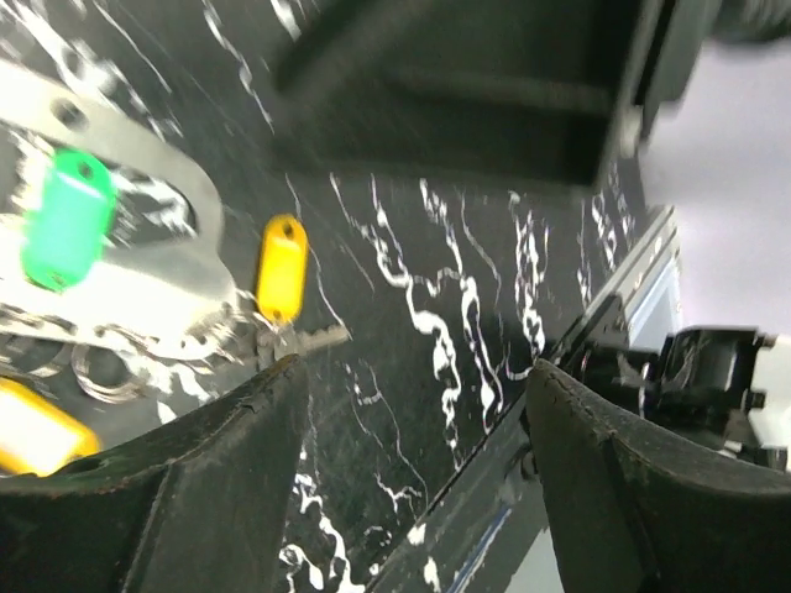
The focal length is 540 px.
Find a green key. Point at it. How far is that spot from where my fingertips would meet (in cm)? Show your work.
Where the fingertips would meet: at (414, 365), depth: about 14.9 cm
Green key: at (71, 221), depth: about 17.7 cm
Forward = object depth - fingertip depth = 17.7 - 14.9 = 2.8 cm
Right of the fingertips: about -11.5 cm
Down from the fingertips: about -4.4 cm
Straight-line distance = sqrt(forward^2 + right^2 + down^2) = sqrt(2.8^2 + (-11.5)^2 + (-4.4)^2) = 12.6 cm
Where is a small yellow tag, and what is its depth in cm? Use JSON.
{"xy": [1, 420], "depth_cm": 16.6}
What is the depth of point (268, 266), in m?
0.24
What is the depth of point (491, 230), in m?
0.37
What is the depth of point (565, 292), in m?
0.46
